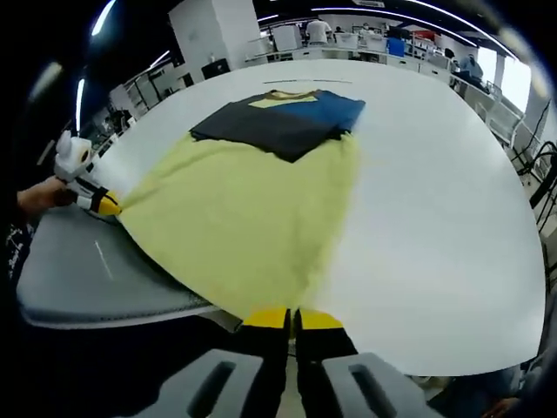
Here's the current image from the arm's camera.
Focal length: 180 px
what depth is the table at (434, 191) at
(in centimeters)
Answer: 15.1
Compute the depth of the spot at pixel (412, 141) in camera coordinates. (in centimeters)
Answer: 20.1
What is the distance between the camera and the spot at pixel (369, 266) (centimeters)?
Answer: 12.7
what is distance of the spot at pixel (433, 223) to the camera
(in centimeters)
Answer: 13.3
